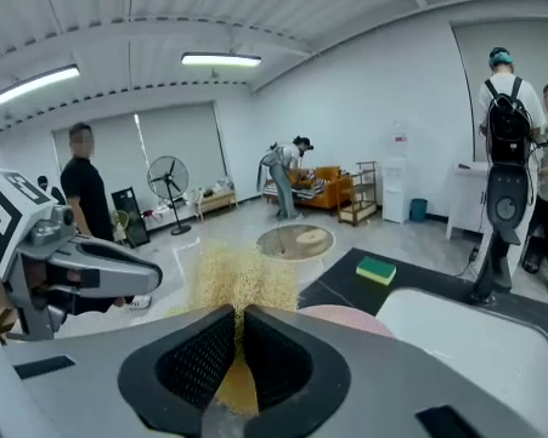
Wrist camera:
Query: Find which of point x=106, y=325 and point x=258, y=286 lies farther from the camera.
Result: Point x=106, y=325
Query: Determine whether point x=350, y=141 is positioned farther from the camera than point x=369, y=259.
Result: Yes
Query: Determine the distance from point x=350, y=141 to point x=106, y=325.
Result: 3.88 meters
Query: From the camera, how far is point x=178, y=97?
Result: 2.81 meters
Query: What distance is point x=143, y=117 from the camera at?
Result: 2.60 meters
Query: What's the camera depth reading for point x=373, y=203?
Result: 2.71 meters
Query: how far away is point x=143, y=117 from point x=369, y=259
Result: 3.93 meters
